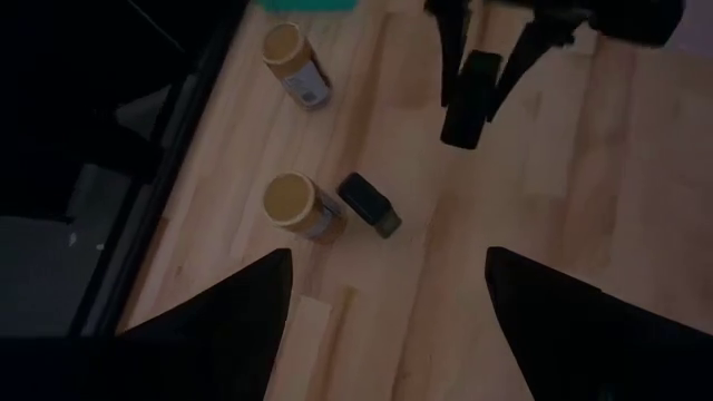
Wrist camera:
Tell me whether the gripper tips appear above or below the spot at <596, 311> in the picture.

Above.

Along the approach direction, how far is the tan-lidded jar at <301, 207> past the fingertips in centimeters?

23.7 cm.

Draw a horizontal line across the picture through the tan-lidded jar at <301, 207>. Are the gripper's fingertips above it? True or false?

False.

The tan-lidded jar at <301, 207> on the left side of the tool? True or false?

True.

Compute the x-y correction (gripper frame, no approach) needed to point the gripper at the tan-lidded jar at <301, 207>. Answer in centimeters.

Left: 6.8 cm, down: 7.0 cm.

